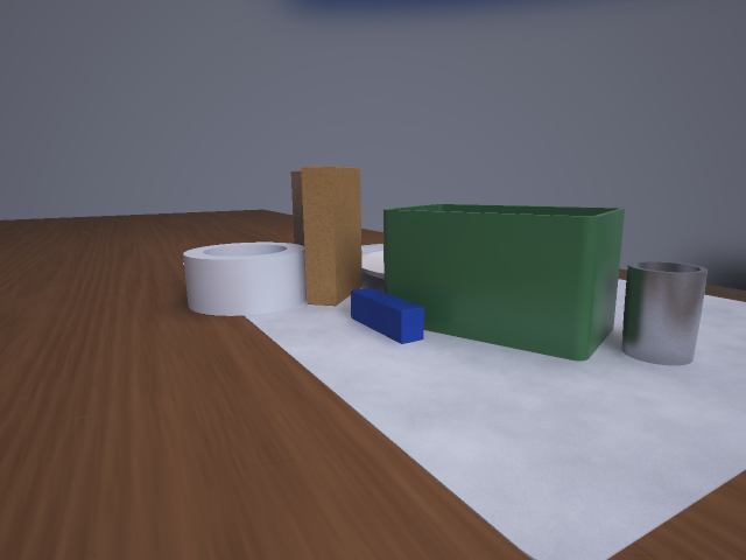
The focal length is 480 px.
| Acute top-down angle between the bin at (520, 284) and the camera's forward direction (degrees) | 53 |
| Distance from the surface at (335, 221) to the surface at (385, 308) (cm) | 11.1 |
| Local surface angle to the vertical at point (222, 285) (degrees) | 0 |
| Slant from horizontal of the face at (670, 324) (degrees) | 89 |
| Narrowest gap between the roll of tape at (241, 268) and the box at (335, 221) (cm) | 0.6 |
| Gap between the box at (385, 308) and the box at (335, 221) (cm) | 4.2 |
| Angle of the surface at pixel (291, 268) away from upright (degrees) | 0 |
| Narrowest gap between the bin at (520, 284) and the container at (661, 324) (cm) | 1.2 |
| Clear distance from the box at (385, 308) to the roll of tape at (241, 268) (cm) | 6.6 |
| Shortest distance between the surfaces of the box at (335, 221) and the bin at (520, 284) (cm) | 5.9 |
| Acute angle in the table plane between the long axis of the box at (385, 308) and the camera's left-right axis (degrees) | 60 |
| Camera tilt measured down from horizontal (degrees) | 12 |
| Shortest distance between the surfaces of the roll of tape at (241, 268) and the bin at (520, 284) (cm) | 9.1 |
